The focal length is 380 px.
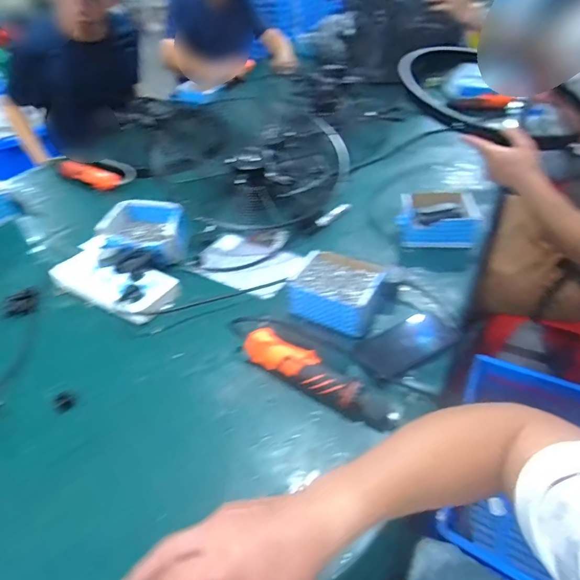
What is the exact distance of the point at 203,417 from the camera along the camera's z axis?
581mm

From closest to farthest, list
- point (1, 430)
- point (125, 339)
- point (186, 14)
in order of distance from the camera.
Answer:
point (1, 430) → point (125, 339) → point (186, 14)

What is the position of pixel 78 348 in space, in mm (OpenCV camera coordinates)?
(-365, 102, 658)

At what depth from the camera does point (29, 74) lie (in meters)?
1.352

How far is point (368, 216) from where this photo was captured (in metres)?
0.930

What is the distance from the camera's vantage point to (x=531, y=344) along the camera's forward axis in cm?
162.9

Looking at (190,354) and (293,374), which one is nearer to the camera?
(293,374)

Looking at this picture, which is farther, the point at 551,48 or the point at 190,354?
the point at 551,48

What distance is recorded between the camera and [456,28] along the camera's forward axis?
152.0 cm

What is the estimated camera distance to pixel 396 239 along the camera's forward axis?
2.779ft

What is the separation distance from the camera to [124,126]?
4.711ft

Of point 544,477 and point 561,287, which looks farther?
point 561,287

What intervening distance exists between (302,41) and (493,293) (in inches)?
75.08

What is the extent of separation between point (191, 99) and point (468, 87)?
3.605ft

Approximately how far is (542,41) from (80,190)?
2196 mm

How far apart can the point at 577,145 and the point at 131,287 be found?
1.613 metres

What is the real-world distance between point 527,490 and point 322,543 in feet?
0.520

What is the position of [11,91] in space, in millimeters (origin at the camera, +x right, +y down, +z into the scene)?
(-1036, -738, 1418)

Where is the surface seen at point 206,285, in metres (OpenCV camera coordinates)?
(-0.167, -0.010, 0.764)

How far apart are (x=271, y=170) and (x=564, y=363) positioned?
4.907 feet

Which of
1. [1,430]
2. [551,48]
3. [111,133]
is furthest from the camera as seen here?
[551,48]

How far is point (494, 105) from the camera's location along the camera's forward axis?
1.449 meters

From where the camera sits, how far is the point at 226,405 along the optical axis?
59.3cm
